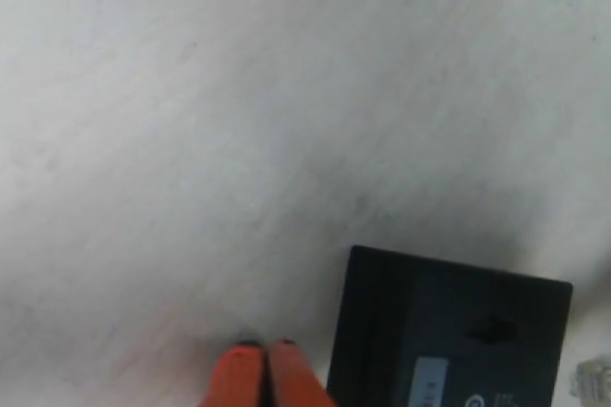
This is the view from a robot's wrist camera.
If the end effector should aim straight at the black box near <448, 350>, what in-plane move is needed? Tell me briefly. Approximately 0.039 metres to the right and 0.007 metres up.
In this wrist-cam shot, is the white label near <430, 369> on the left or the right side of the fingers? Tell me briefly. Right, that's it.
